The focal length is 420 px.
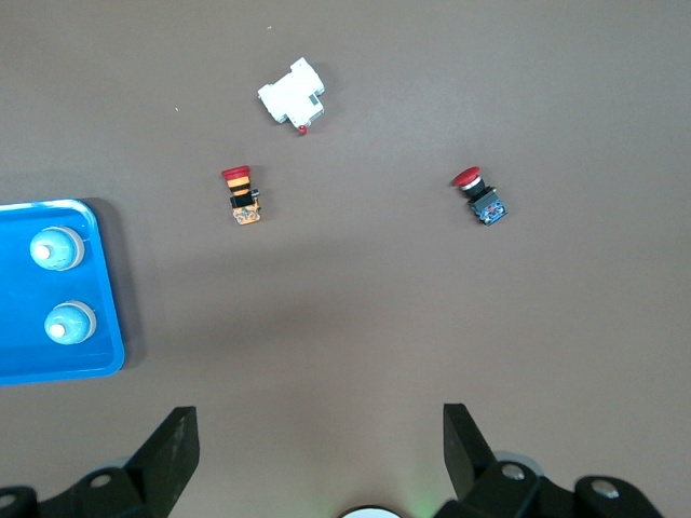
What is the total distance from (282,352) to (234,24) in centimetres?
46.5

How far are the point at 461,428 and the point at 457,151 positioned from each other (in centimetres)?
50.7

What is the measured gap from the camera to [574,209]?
23.31 inches

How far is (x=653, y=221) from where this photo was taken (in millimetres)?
593

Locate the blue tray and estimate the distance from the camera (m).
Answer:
[109,313], 0.594 m

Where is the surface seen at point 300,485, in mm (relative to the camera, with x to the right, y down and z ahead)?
(-78, 369, 683)

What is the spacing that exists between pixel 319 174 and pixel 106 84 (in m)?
0.314

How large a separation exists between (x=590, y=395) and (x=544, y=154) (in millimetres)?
379

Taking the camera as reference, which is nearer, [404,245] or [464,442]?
[464,442]

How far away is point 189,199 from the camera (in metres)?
0.594

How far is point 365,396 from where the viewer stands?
651 mm

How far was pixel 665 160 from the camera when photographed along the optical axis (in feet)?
1.892

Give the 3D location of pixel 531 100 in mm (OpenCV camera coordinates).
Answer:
(250, -218, 564)

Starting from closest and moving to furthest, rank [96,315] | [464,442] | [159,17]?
[464,442]
[159,17]
[96,315]

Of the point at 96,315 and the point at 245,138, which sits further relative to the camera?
the point at 96,315

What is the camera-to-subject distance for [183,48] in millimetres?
556

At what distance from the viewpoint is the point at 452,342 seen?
2.074 feet

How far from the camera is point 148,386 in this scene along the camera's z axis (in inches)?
25.64
